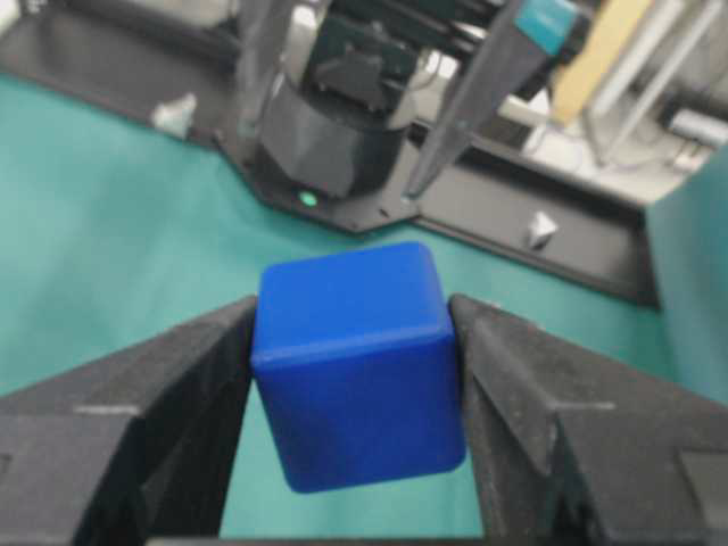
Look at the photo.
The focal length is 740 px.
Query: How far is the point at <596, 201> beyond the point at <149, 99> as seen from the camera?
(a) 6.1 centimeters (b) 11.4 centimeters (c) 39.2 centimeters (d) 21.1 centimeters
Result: b
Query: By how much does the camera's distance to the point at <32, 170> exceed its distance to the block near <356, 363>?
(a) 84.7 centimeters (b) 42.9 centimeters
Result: b
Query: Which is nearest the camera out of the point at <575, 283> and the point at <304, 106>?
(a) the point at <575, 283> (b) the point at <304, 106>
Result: b
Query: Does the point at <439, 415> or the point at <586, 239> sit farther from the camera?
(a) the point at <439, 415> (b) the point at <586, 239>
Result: b
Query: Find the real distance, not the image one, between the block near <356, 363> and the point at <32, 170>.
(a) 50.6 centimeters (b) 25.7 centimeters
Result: a
